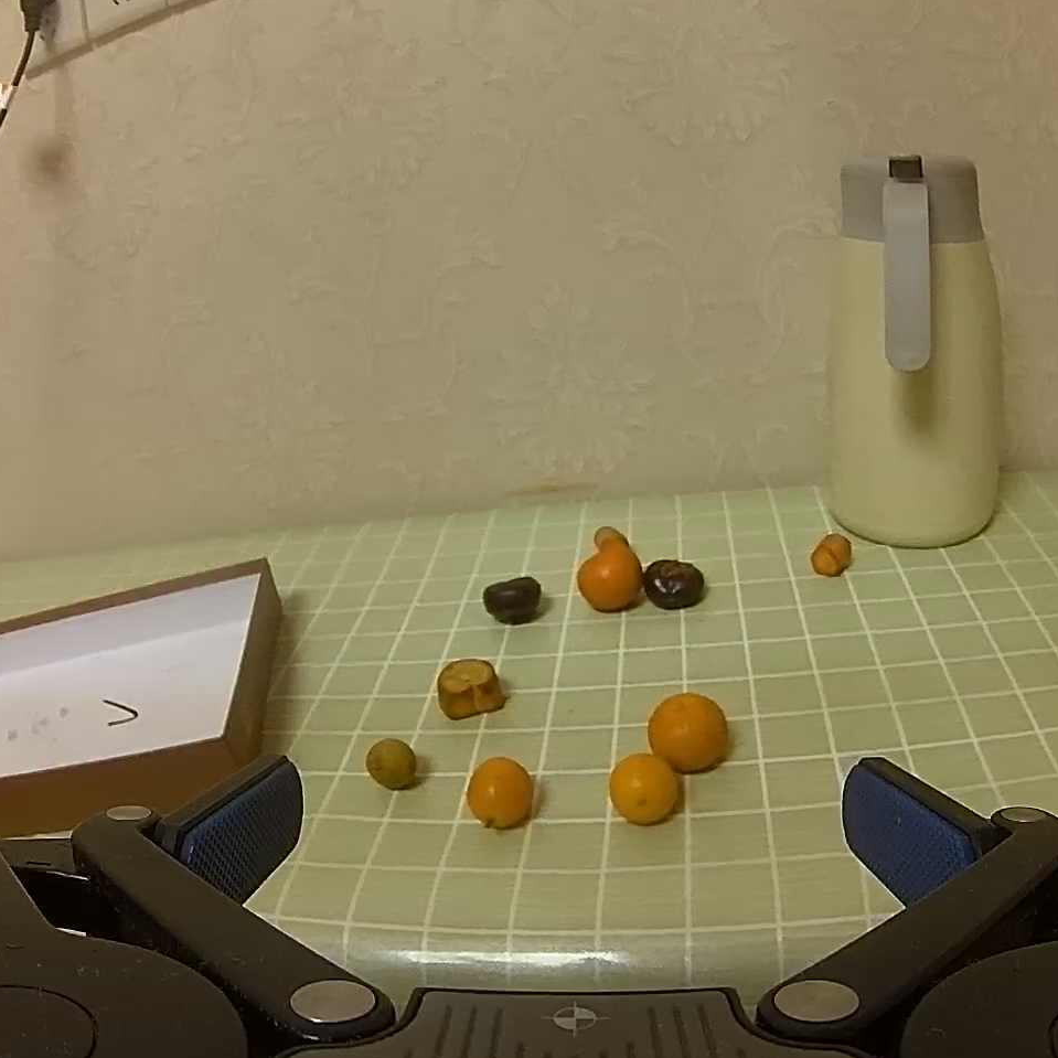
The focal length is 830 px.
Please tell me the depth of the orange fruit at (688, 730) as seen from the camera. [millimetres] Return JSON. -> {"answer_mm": 383}
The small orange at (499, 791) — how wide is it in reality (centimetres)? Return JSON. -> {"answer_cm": 3.1}
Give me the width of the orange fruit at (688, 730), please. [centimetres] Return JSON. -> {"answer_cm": 3.9}
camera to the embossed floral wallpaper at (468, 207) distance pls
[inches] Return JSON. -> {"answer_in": 23.2}
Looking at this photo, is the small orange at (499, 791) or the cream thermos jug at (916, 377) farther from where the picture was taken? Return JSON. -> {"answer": "cream thermos jug"}
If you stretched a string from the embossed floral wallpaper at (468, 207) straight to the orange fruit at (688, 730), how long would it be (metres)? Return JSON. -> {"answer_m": 0.426}
